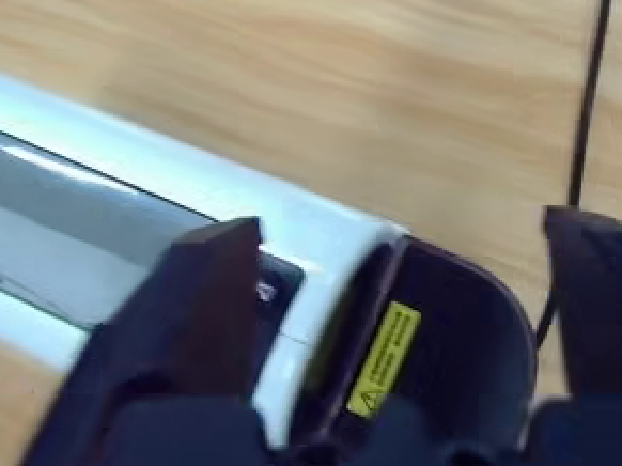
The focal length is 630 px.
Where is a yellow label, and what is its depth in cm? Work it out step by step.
Pixel: (398, 330)
Opposite edges: (360, 416), (407, 306)
Size in the image = √((407 - 360)² + (416 - 306)²) = 120 px
Real size ≈ 4.6 cm
Depth = focal length × real size / size in the image = 630 × 4.6 / 120 = 24.1 cm
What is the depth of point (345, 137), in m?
0.444
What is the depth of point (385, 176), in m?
0.435
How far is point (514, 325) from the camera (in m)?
0.241
